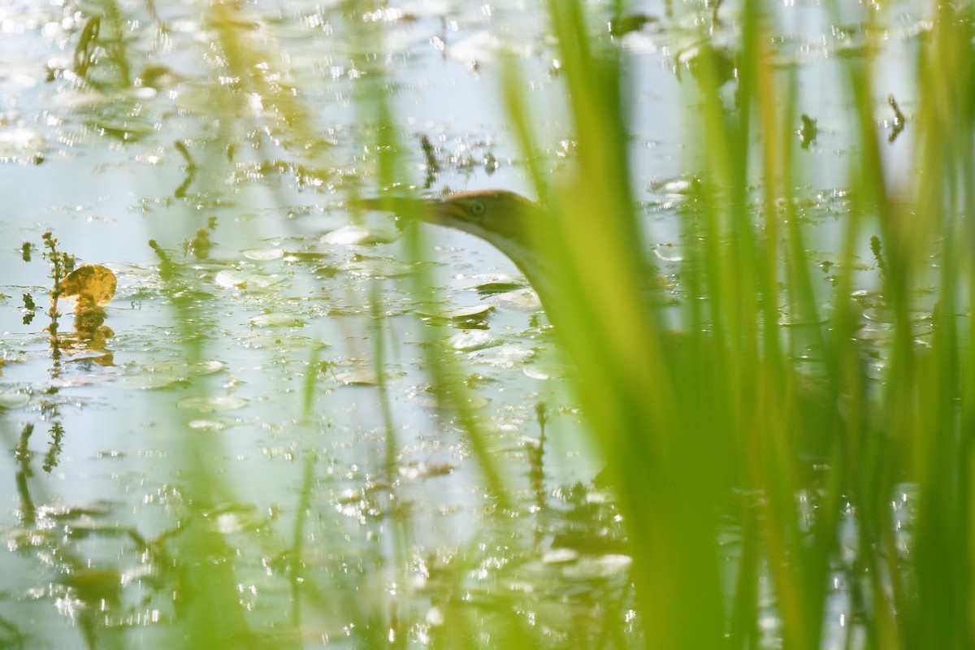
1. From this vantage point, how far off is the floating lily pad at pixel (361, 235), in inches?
44.1 inches
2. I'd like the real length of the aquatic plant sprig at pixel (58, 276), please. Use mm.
60 millimeters
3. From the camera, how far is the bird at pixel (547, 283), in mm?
933 millimeters
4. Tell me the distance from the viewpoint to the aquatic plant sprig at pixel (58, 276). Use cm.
100.3 centimeters
